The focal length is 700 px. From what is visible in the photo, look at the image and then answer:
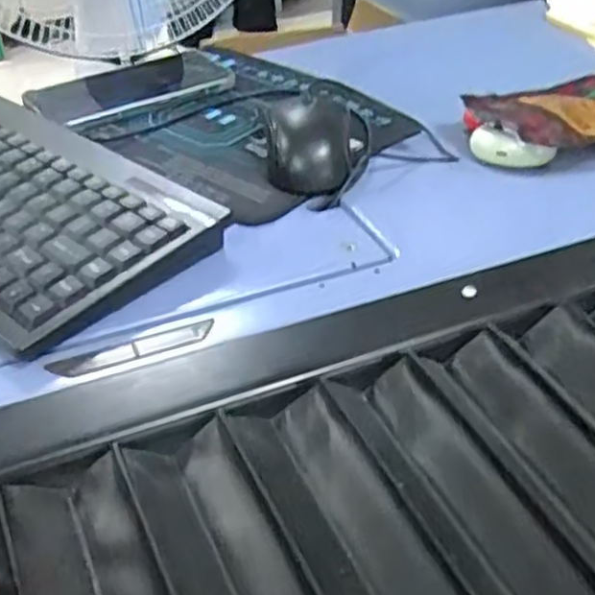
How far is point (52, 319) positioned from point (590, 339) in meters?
0.271

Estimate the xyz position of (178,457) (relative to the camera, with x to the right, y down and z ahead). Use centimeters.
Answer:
(-5.5, 7.4, 31.4)

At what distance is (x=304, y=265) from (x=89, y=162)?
15.4 cm

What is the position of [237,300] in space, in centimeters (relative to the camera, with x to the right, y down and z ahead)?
(-3.3, 0.2, 38.4)

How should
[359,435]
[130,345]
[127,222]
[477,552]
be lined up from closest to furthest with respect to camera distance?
1. [477,552]
2. [359,435]
3. [130,345]
4. [127,222]

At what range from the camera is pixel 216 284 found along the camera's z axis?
15.68 inches

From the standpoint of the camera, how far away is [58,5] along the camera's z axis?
2.908 ft

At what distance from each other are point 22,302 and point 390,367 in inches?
7.31

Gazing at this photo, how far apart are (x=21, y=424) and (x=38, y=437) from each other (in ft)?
0.037

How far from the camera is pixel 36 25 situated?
914mm

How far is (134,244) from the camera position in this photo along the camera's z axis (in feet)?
1.238

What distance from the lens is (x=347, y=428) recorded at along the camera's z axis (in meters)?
0.320

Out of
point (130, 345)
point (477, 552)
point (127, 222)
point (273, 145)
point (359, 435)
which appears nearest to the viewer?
point (477, 552)

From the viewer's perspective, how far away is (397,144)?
53.6cm

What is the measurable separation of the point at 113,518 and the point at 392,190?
0.961ft

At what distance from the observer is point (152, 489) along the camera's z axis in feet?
0.958

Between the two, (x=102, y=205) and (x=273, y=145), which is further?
(x=273, y=145)

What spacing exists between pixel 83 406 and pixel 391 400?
14.7 centimetres

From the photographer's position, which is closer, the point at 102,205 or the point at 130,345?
the point at 130,345

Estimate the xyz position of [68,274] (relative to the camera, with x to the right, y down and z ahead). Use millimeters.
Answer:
(-118, -11, 359)

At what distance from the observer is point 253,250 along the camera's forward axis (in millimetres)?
419

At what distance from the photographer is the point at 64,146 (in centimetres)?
46.4

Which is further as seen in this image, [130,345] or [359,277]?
[359,277]
